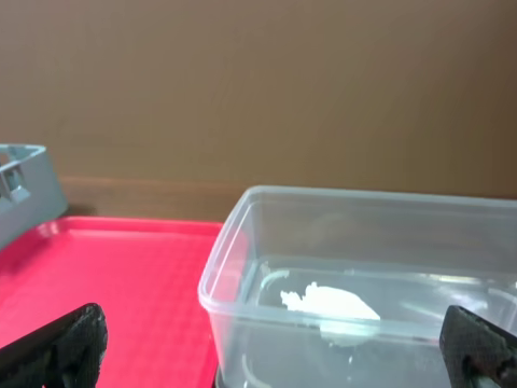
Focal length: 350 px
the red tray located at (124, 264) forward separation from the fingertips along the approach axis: 27.1 cm
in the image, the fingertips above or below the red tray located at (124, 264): below
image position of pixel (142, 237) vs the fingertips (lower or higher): higher
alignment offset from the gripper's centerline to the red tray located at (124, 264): left 18.1 cm / down 18.0 cm
